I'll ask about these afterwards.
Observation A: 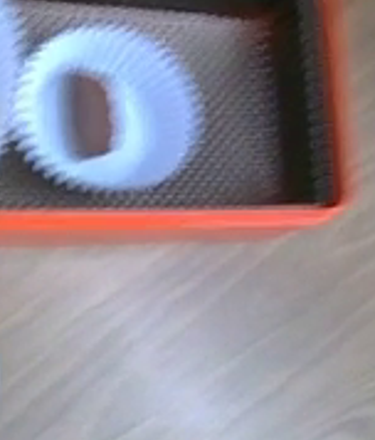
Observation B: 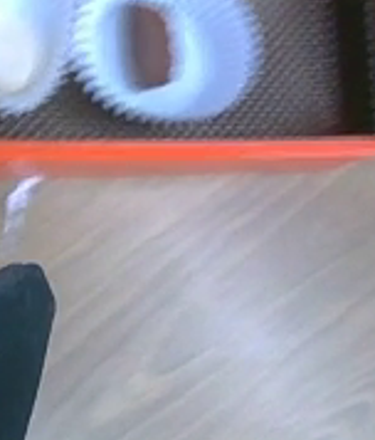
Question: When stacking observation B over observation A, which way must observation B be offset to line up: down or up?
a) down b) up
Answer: a)

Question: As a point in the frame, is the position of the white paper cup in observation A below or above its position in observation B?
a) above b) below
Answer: b)

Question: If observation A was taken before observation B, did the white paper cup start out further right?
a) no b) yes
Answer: a)

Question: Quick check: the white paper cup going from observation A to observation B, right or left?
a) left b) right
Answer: b)

